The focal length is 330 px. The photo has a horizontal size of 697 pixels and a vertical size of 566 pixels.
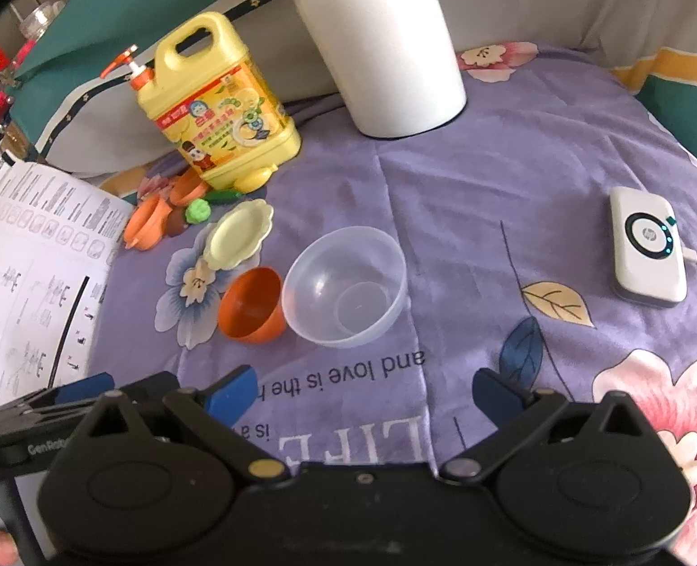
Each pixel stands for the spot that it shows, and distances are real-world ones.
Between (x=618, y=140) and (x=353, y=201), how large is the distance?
0.286 meters

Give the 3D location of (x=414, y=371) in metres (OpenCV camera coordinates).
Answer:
(0.043, 0.058, 0.213)

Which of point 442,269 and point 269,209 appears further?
point 269,209

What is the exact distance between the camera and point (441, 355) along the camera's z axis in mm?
210

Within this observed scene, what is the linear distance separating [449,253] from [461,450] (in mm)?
145

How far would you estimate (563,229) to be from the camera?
0.217 m

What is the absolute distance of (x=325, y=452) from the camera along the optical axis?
0.208 meters

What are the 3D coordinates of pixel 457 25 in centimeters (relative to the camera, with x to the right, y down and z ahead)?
(14.4, -35.4, 33.8)

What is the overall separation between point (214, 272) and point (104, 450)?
0.322 metres

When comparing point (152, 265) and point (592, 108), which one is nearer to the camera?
point (592, 108)

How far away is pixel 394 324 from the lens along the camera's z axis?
236 millimetres

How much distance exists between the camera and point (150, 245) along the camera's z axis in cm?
45.8

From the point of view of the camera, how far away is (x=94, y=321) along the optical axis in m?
0.470

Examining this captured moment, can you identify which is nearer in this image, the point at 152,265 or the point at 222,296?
the point at 222,296

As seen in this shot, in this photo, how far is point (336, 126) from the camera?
1.360ft

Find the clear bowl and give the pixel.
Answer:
(344, 285)

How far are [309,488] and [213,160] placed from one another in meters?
0.434

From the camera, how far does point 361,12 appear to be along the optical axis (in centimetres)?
23.7
